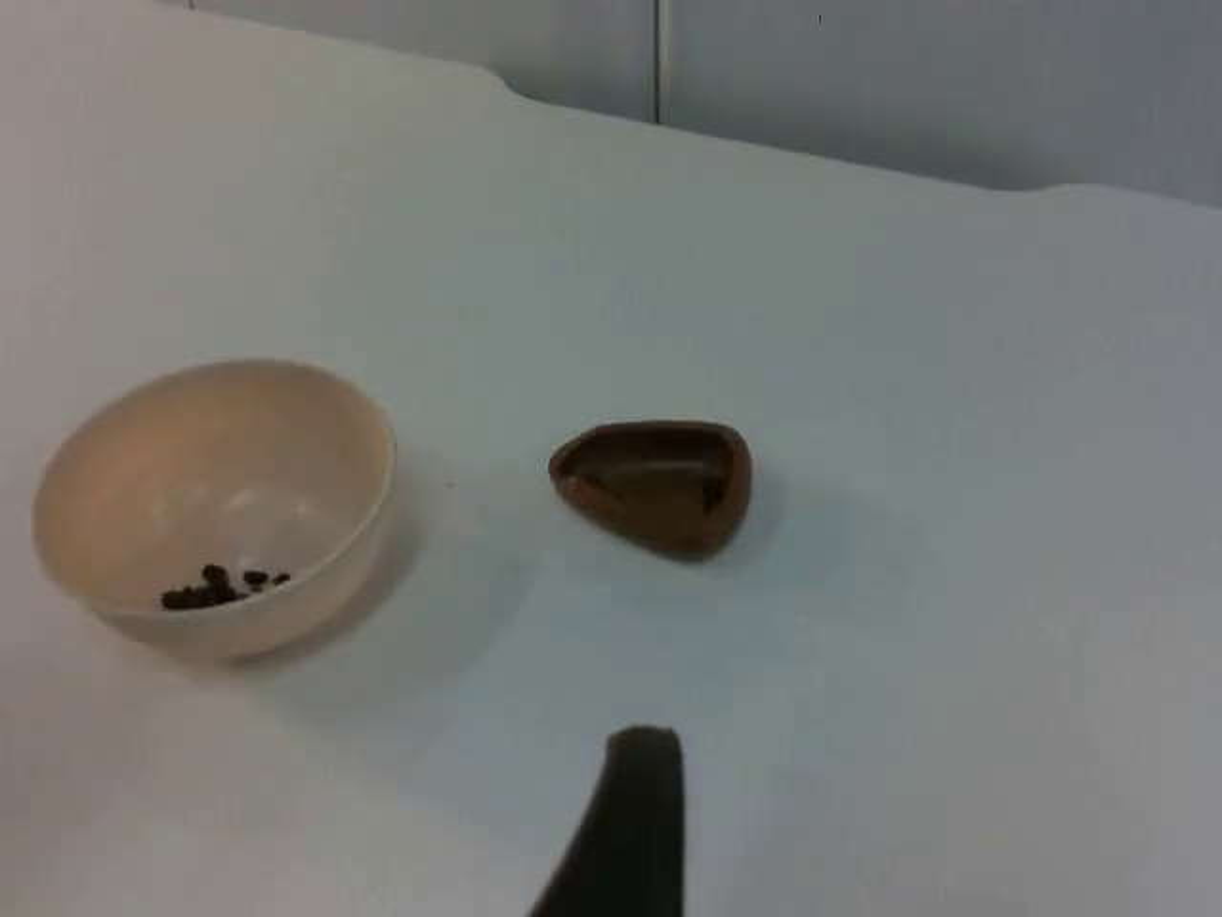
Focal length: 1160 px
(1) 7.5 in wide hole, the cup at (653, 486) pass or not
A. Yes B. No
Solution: A
